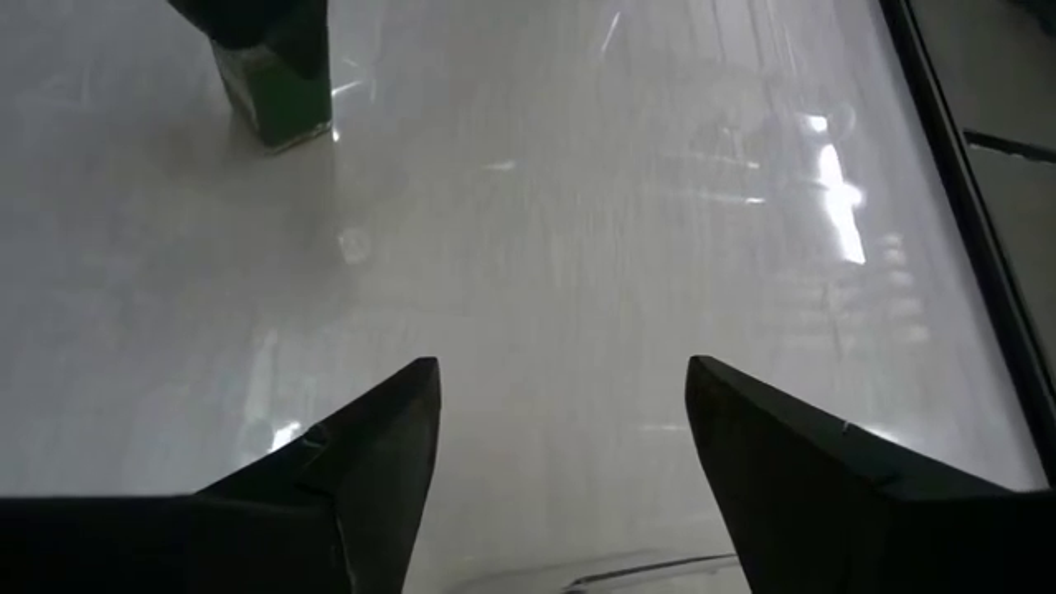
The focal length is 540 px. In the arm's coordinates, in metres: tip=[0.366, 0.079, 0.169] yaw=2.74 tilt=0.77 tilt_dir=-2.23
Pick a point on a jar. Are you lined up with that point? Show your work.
Jar: at (271, 75)
Where the gripper would land if lowered vertically: (458, 460)
Offset right in the image: about -0.103 m
Offset up in the image: about 0.156 m
Image right, in the arm's axes = (cos(yaw), sin(yaw)) = (cos(2.74), sin(2.74)) = (-0.920, 0.391)
Image up, in the arm's axes = (-sin(yaw), cos(yaw)) = (-0.391, -0.920)
Move = offset right * image right + offset up * image up = -0.103 * (-0.920, 0.391) + 0.156 * (-0.391, -0.920) = (0.034, -0.184) m
Target = tip + move = (0.366, 0.079) + (0.034, -0.184) = (0.400, -0.105) m
Distance to move = sqrt(0.034^2 + (-0.184)^2) = 0.187 m
Lined up (within 0.02 m)? 0.187 >= 0.02, so no
